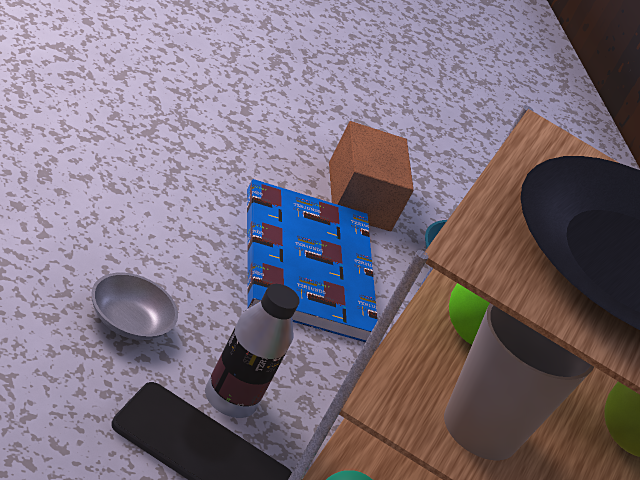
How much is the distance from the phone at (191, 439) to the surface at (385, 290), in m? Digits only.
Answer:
0.35
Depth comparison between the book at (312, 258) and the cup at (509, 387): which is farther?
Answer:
book
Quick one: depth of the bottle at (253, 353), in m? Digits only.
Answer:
1.45
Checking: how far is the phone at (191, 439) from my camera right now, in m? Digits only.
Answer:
1.44
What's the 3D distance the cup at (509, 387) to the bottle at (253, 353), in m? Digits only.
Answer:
0.27
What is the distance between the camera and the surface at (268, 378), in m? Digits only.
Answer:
1.47
